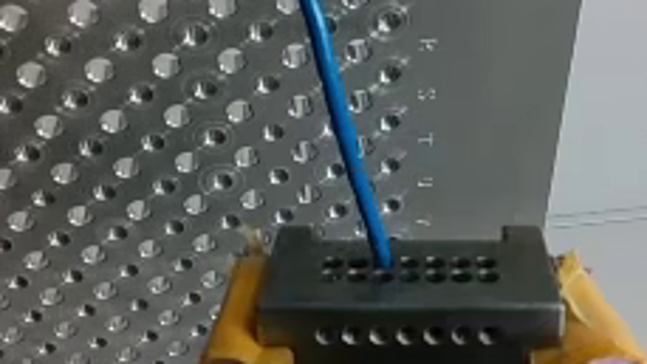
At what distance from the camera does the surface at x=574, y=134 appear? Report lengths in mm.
1169
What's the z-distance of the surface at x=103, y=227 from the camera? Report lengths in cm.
31.2
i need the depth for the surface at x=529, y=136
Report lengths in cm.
29.8
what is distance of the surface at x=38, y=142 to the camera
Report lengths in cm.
28.5
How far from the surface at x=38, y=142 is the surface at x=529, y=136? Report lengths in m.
0.166
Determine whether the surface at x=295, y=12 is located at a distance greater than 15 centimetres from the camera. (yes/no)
yes
